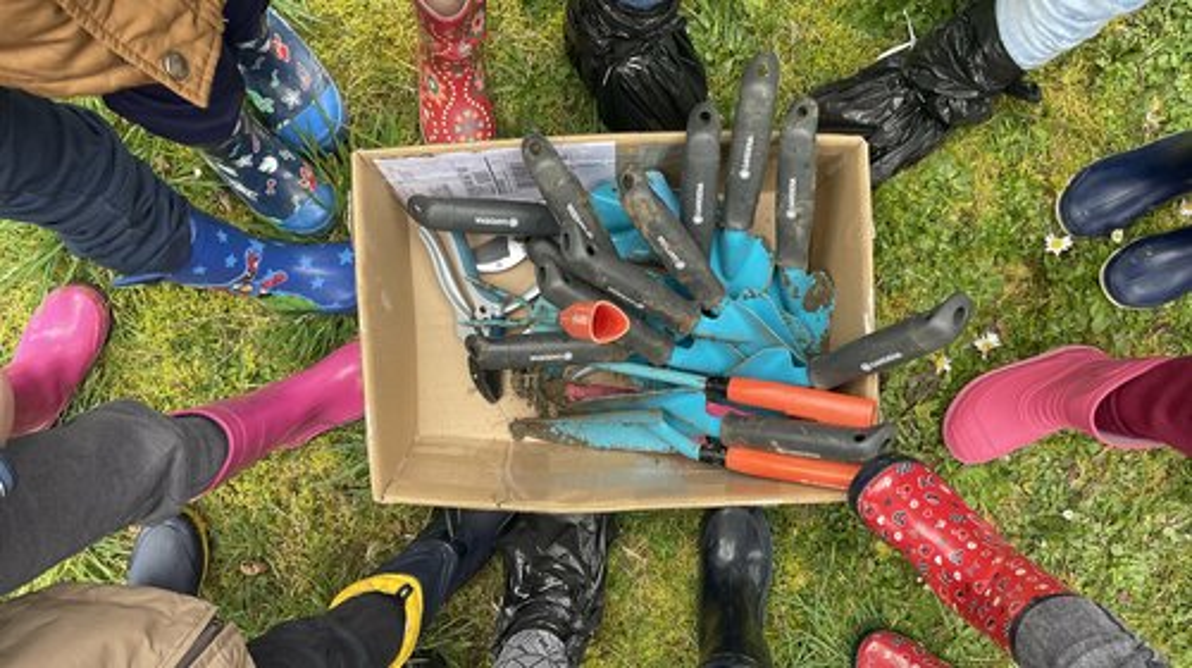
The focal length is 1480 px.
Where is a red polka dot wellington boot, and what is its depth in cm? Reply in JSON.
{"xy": [950, 545], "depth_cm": 112.9}
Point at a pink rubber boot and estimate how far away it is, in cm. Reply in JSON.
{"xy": [1038, 401], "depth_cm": 122.9}
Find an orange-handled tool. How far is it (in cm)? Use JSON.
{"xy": [766, 394], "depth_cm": 109.5}
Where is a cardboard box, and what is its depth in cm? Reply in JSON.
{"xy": [475, 435], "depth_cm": 124.8}
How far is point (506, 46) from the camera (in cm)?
132.6
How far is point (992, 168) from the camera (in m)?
1.308
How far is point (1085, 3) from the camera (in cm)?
108.1
